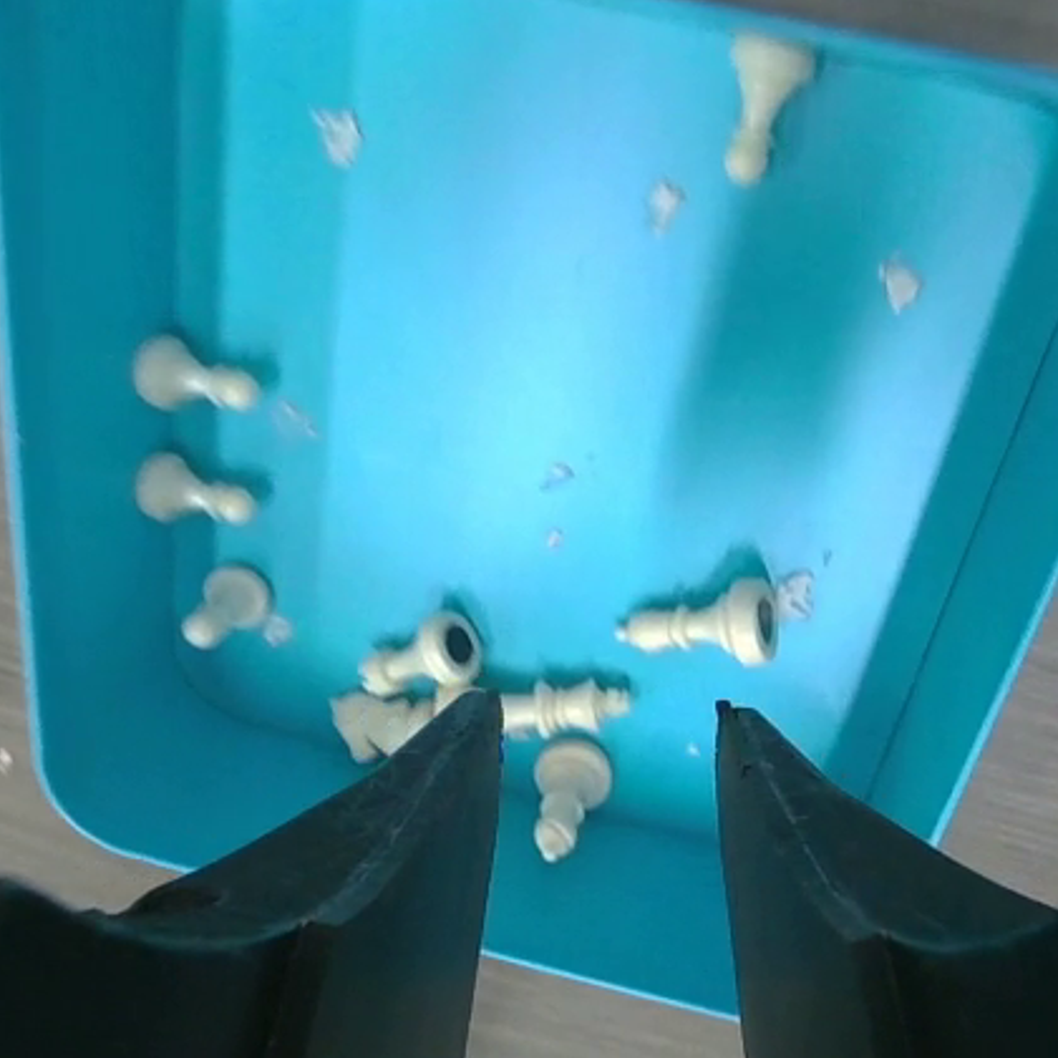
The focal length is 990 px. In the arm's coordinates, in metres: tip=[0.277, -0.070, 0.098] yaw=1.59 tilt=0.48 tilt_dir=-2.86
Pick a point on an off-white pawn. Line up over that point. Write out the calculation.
Off-white pawn: at (170, 376)
Going straight down, the gripper lands at: (660, 529)
Error right in the picture: about -0.105 m
Error up in the picture: about 0.034 m
Picture right, in the arm's axes = (cos(yaw), sin(yaw)) = (cos(1.59), sin(1.59)) = (-0.019, 1.000)
Picture up, in the arm's axes = (-sin(yaw), cos(yaw)) = (-1.000, -0.019)
Move = error right * picture right + error up * picture up = -0.105 * (-0.019, 1.000) + 0.034 * (-1.000, -0.019) = (-0.032, -0.106) m
Goal = tip + move = (0.277, -0.070) + (-0.032, -0.106) = (0.245, -0.176) m
Distance to move = sqrt((-0.032)^2 + (-0.106)^2) = 0.111 m
Lined up before moving (within 0.02 m)? 0.111 >= 0.02, so no
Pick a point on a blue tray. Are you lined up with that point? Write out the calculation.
Blue tray: at (464, 313)
Going straight down, the gripper lands at: (660, 529)
Error right in the picture: about -0.042 m
Error up in the picture: about 0.047 m
Picture right, in the arm's axes = (cos(yaw), sin(yaw)) = (cos(1.59), sin(1.59)) = (-0.019, 1.000)
Picture up, in the arm's axes = (-sin(yaw), cos(yaw)) = (-1.000, -0.019)
Move = error right * picture right + error up * picture up = -0.042 * (-0.019, 1.000) + 0.047 * (-1.000, -0.019) = (-0.046, -0.043) m
Goal = tip + move = (0.277, -0.070) + (-0.046, -0.043) = (0.231, -0.113) m
Distance to move = sqrt((-0.046)^2 + (-0.043)^2) = 0.063 m
Lined up (within 0.02 m)? 0.063 >= 0.02, so no
